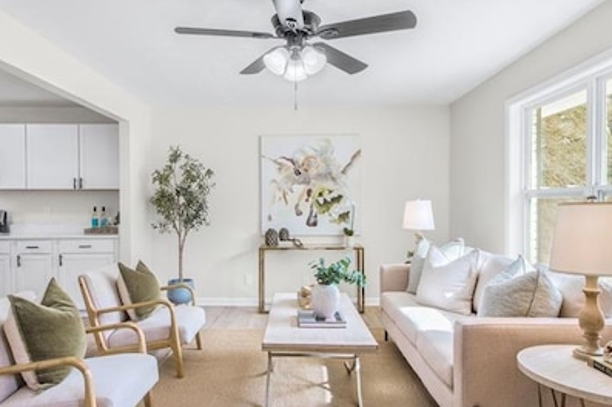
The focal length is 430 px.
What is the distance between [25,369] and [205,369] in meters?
1.58

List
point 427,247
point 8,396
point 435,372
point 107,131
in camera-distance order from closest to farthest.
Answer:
point 8,396
point 435,372
point 427,247
point 107,131

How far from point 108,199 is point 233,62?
2707 mm

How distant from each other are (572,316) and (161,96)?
14.2 ft

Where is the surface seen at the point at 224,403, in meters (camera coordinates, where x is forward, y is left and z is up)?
(2.68, 0.53, -1.28)

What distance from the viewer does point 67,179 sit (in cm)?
499

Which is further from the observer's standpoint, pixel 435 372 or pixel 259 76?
pixel 259 76

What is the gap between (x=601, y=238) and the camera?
5.73ft

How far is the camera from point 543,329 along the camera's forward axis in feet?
6.55

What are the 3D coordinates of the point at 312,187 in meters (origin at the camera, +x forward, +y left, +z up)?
(5.35, -0.07, 0.20)

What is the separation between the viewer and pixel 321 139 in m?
5.38

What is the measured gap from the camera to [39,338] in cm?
194

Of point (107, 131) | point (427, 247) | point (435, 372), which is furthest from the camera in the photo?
point (107, 131)

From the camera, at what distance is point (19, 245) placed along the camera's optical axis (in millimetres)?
4669

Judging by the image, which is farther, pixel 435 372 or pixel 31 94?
pixel 31 94

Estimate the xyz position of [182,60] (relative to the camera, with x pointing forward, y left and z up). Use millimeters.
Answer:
(3639, 1053, 1205)

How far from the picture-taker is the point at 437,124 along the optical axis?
17.9ft

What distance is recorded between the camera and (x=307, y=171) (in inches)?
211

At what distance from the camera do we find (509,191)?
13.1ft

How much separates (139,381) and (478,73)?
3855mm

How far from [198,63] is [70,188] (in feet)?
8.16

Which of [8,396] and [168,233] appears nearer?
[8,396]

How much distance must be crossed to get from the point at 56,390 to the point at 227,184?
3.62 meters
